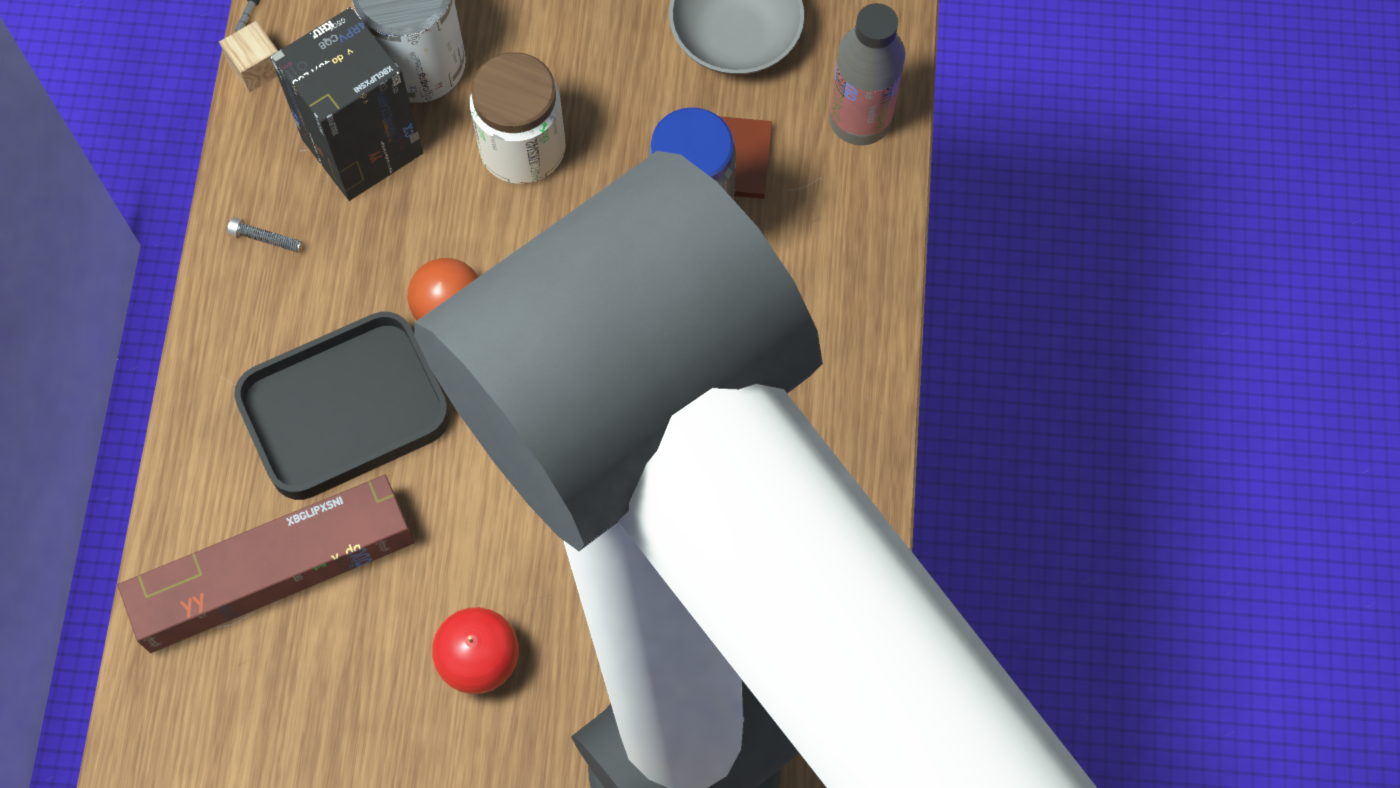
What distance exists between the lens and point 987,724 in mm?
674

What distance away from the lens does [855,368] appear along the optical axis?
146.6 cm

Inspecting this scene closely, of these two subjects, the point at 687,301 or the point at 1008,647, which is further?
the point at 1008,647

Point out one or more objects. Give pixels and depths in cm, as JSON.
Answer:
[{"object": "bottle", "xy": [867, 77], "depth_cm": 143.7}, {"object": "box", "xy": [264, 564], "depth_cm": 136.9}]

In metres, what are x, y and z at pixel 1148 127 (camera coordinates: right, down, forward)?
(0.527, -0.313, 2.296)

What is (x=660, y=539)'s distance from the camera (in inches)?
26.82

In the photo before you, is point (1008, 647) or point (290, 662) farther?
point (1008, 647)

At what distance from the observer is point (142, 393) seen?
7.114ft

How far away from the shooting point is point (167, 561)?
1409 mm

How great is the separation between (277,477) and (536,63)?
35.9 centimetres

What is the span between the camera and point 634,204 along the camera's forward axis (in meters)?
0.68

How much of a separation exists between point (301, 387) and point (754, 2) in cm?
47.5

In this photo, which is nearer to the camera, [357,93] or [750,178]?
[357,93]

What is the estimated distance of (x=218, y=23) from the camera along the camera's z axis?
233.5cm

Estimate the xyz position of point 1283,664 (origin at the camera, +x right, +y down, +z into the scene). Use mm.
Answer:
(619, 287, 2072)

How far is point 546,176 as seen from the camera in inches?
59.59

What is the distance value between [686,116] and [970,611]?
88.1cm

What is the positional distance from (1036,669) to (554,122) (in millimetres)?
913
